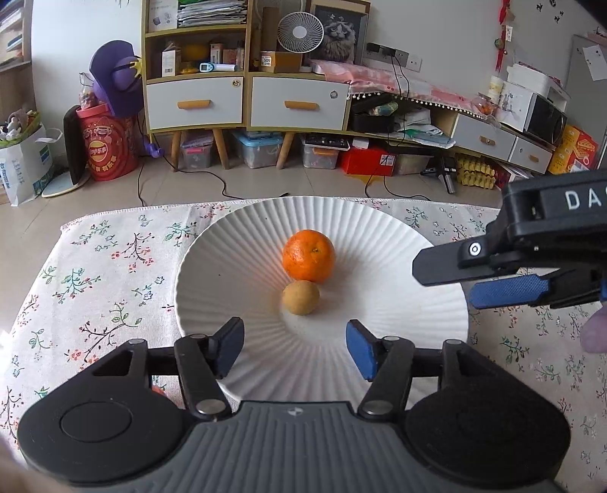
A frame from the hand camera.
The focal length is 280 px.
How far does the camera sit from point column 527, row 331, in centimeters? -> 21.5
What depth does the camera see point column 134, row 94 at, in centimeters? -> 84.4
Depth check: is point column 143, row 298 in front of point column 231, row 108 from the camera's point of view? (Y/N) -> Y
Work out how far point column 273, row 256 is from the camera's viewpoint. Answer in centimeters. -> 23.8
